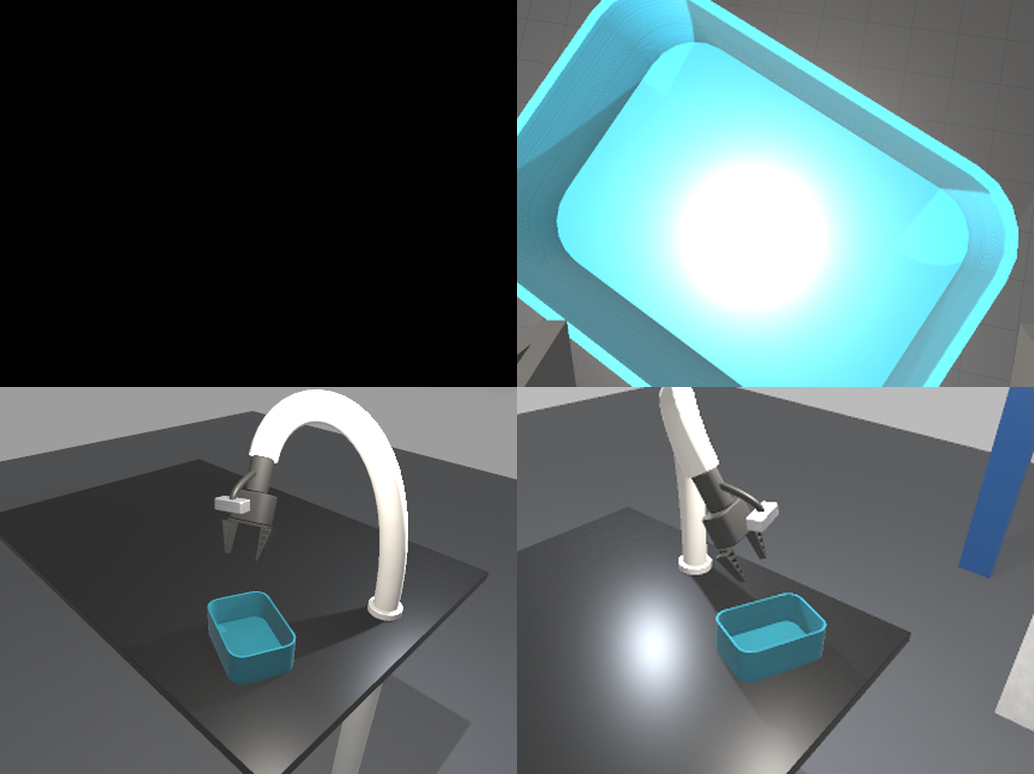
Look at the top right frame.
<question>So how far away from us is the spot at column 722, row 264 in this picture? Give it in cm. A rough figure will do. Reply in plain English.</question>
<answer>The spot at column 722, row 264 appears at a camera distance of 33 centimeters.</answer>
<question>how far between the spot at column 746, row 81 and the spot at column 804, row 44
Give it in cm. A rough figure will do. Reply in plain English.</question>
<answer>A string stretched from the spot at column 746, row 81 to the spot at column 804, row 44 would measure 4 centimeters.</answer>
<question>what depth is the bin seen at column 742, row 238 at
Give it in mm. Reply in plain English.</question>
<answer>The distance between the lens and the bin seen at column 742, row 238 is 335 millimeters.</answer>
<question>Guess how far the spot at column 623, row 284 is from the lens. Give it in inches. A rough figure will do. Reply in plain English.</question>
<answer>From the viewpoint of this photo, the spot at column 623, row 284 is 13 inches away.</answer>
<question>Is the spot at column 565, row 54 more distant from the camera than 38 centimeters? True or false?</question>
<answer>False.</answer>
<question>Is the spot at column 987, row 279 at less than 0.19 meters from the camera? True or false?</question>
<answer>False.</answer>
